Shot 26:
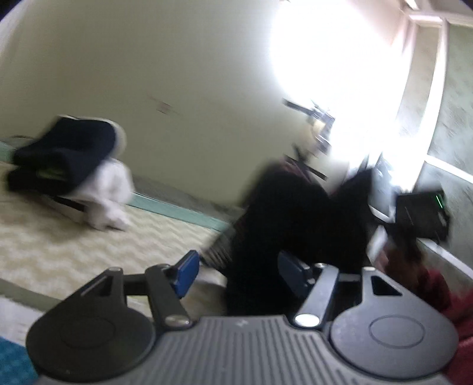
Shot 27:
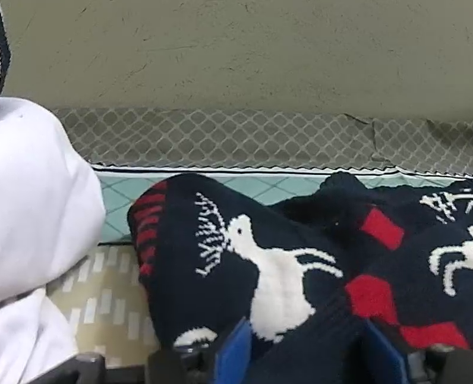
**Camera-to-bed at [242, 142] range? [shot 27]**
It's roughly 33.8 cm from the lens.

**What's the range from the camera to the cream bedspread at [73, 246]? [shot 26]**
21.5 cm, roughly.

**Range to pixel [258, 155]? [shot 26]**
Maybe 68.7 cm.

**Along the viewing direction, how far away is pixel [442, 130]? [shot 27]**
Roughly 36.8 cm from the viewpoint.

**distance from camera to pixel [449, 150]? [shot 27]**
34.8 cm.

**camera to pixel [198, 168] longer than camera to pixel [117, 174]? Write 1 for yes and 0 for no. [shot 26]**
1

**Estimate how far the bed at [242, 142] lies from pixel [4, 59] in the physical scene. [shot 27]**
I'd say 19.2 cm.

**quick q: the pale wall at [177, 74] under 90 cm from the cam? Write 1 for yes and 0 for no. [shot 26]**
1

